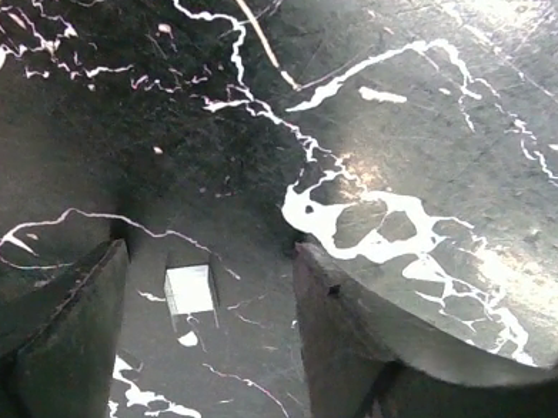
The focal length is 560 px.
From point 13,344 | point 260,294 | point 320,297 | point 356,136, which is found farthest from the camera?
point 260,294

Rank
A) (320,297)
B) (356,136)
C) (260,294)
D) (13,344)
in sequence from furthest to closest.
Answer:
(260,294), (356,136), (320,297), (13,344)

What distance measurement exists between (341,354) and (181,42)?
7.4 cm

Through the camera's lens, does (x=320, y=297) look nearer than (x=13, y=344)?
No

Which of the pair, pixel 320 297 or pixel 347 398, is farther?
pixel 320 297

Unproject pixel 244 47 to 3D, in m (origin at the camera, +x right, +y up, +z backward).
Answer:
(-0.008, 0.036, -0.123)

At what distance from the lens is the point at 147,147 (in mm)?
134

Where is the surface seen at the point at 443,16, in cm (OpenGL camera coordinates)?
(3.5, 4.2, -12.3)

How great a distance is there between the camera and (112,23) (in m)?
0.12

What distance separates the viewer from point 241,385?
18.1 centimetres

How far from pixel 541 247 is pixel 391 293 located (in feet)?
0.14

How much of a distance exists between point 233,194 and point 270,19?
45 millimetres

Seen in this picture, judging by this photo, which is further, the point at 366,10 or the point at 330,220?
the point at 330,220

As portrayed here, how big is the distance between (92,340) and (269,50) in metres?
0.07

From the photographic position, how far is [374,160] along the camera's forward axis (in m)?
0.14

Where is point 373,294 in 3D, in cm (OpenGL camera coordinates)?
(1.7, -1.6, -10.7)

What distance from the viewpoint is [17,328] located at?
81 mm

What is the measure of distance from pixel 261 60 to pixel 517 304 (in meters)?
0.10

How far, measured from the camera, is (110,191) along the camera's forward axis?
0.458 ft

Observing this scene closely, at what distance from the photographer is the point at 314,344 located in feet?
0.39

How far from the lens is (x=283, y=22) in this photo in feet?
0.40

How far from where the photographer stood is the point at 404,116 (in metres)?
0.14

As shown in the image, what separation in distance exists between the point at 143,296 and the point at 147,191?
3.5cm
